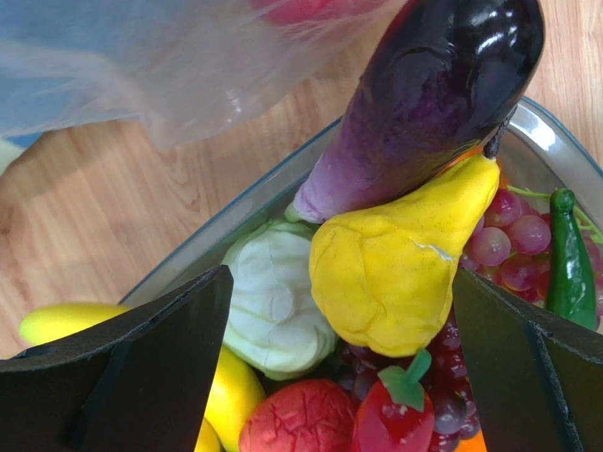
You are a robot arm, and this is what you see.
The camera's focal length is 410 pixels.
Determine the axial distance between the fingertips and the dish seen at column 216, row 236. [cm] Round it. approx. 6 centimetres
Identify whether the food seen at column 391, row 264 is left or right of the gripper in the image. right
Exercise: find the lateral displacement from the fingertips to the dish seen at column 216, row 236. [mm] 73 millimetres to the left
